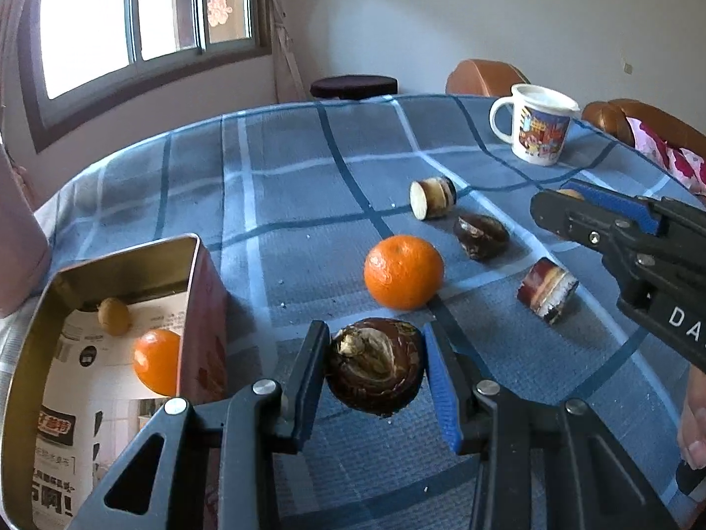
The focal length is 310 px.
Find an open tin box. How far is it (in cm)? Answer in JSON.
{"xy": [199, 294], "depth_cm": 13.8}
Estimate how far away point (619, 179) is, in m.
0.302
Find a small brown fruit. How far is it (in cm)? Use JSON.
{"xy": [114, 316], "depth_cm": 14.5}
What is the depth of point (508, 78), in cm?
112.1
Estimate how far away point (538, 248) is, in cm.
21.7
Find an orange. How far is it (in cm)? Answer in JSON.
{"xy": [403, 272], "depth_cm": 16.8}
